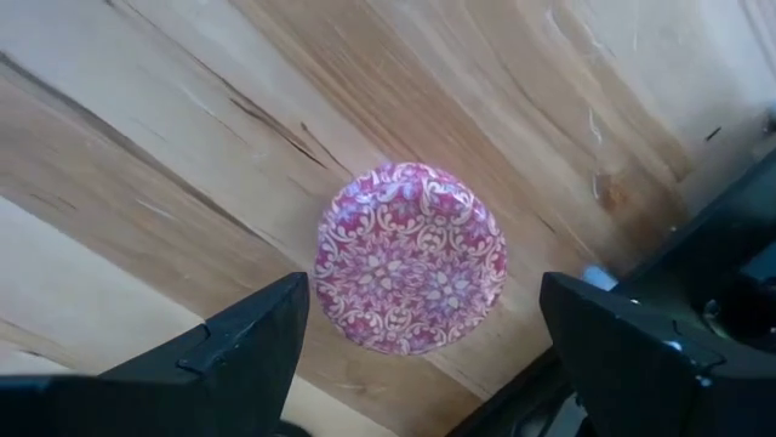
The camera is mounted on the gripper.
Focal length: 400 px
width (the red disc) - 2.5 inches
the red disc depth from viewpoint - 5.0 inches
